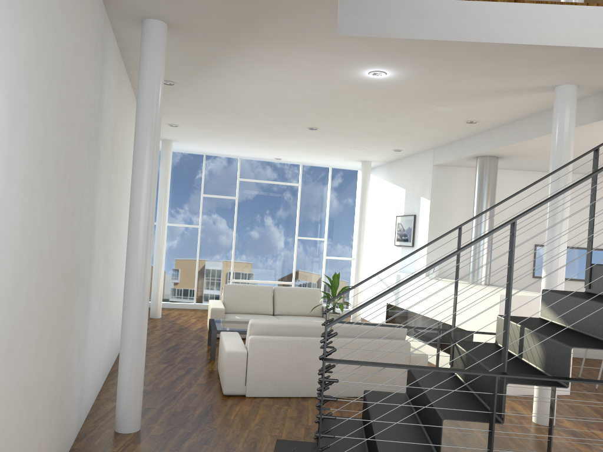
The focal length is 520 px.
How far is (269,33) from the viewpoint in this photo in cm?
311

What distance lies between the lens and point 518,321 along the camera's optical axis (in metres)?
2.78

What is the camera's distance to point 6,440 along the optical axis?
1655mm

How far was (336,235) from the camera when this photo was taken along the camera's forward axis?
8668 mm

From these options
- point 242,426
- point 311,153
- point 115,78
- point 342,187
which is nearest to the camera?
point 242,426

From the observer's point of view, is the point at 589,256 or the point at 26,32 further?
the point at 589,256

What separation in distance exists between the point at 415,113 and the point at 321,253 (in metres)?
4.16

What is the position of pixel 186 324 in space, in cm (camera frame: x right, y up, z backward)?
(-147, -109, -670)

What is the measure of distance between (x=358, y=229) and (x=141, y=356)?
5017 mm

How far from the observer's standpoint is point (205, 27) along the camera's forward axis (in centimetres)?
310

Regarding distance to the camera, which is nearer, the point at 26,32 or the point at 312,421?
the point at 26,32

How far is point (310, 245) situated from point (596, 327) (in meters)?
6.30

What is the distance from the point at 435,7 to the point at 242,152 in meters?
4.86

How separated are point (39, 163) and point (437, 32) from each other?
90.8 inches

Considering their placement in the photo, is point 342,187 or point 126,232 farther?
point 342,187

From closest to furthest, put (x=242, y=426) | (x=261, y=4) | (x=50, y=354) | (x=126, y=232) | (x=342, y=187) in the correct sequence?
(x=50, y=354) → (x=261, y=4) → (x=242, y=426) → (x=126, y=232) → (x=342, y=187)

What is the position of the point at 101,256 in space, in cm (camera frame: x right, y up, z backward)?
(-131, -11, -341)

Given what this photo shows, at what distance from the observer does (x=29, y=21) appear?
160 cm

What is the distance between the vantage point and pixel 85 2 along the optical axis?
2388 mm

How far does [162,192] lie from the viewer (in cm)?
700

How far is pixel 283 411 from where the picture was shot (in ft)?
11.8

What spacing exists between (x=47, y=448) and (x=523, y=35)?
3.25 m

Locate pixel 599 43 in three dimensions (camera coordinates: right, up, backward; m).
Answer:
(1.71, 1.13, -3.00)
